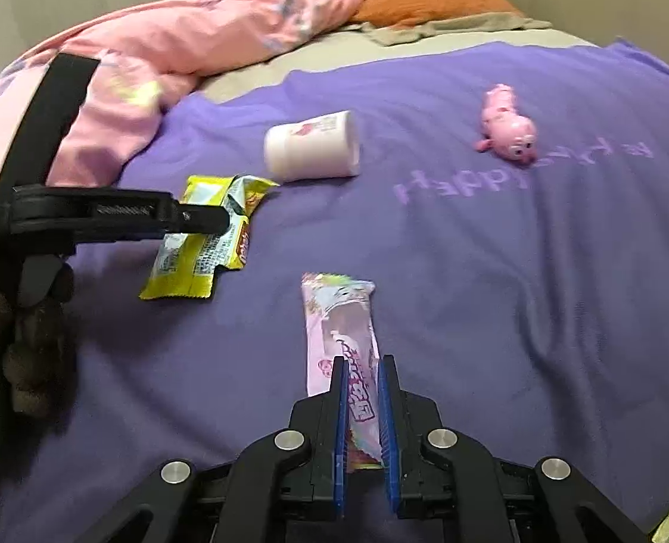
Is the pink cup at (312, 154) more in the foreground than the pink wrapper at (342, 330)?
No.
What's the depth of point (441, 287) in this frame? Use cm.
About 18.0 cm.
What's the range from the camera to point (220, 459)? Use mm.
About 126 mm.
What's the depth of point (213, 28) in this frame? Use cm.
About 54.1 cm.
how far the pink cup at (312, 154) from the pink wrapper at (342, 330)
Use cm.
About 15.6 cm.
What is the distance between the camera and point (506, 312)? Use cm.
About 16.0 cm.
